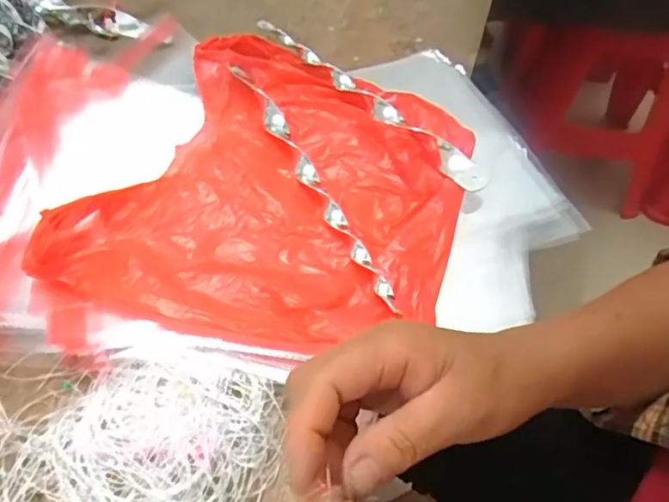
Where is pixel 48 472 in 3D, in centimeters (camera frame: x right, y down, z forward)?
(-16.9, 13.1, 33.5)

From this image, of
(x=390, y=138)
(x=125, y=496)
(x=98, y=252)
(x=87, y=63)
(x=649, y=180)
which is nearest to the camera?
(x=125, y=496)

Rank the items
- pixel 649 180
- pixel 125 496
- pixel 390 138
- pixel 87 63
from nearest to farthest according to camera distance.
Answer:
pixel 125 496, pixel 390 138, pixel 87 63, pixel 649 180

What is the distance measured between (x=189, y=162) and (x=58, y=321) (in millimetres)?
161

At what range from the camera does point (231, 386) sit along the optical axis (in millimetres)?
365

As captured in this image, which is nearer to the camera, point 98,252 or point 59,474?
point 59,474

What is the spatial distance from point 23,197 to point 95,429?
0.210 m

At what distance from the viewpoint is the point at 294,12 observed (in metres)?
0.633

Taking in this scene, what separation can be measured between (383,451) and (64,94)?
0.423 metres

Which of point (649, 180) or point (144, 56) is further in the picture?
point (649, 180)

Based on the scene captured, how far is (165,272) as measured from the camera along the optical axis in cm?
39.8

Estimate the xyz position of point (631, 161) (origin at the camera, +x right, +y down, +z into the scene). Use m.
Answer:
(0.690, -0.209, 1.320)

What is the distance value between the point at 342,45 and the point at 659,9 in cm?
74.9

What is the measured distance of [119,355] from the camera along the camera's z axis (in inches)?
14.65

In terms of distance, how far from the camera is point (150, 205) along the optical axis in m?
0.435

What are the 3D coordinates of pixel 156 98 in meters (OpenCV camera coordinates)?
(-0.161, -0.138, 0.515)

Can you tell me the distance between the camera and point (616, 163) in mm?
1326

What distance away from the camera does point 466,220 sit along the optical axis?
1.524 ft

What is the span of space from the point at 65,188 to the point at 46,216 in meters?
0.057

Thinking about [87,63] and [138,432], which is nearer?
[138,432]

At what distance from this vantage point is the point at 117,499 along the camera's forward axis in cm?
32.5

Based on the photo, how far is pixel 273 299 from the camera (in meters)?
0.383

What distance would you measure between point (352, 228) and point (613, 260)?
1314mm
